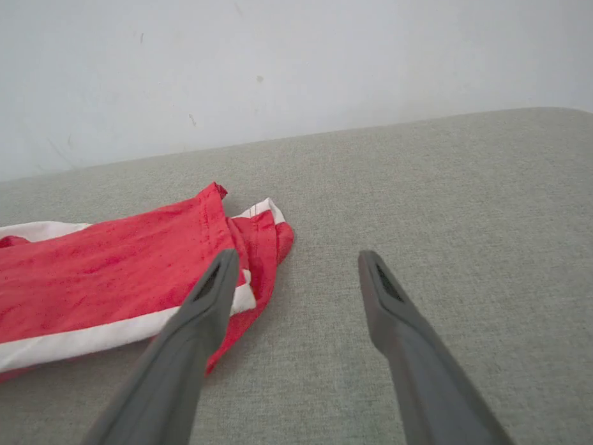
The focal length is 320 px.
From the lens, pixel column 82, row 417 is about 6.4 in away.
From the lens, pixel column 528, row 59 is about 17.6 in away.
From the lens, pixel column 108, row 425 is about 2.2 in away.
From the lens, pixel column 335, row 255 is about 8.7 in away.
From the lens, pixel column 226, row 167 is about 13.8 in away.
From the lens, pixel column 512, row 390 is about 5.8 in away.
